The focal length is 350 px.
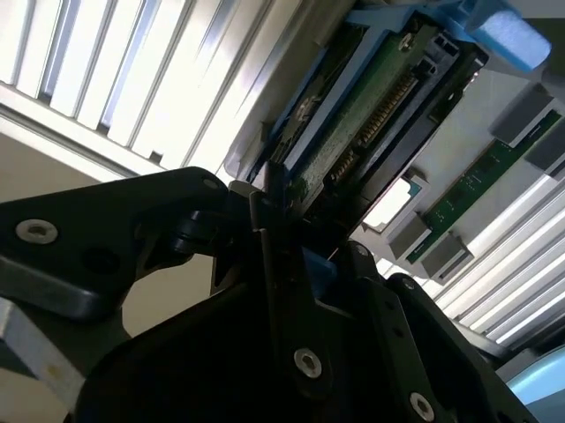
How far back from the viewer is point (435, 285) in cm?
32.4

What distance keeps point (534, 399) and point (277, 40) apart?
1.339ft

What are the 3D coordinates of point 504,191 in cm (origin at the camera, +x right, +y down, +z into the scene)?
(17.0, -1.8, 26.5)

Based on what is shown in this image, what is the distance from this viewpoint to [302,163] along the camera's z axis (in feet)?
0.474

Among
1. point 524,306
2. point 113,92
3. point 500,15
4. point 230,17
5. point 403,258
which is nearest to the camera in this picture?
point 500,15

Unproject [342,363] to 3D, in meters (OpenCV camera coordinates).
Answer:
(0.013, 0.033, 0.076)

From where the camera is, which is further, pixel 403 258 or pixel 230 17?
pixel 403 258

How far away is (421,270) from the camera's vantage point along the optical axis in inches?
11.82

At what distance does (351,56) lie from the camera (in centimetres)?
13.7

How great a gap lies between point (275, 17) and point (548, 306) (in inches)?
14.21

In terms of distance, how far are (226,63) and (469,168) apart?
0.615 feet

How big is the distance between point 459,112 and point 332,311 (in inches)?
8.03

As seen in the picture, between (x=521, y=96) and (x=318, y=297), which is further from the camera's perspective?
(x=521, y=96)

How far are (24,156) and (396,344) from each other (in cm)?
29.1

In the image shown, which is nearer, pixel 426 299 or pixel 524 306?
pixel 426 299

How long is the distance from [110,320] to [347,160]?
0.083 metres

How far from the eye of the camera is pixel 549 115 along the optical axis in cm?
21.3

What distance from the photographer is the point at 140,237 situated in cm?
8.3

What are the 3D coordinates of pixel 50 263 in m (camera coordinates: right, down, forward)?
(-0.041, 0.009, 0.061)

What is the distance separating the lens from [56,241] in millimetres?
65

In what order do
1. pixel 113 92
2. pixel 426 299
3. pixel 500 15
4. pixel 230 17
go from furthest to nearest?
pixel 113 92 > pixel 230 17 > pixel 426 299 > pixel 500 15

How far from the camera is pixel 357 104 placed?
4.80 inches

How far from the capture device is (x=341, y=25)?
0.174 m
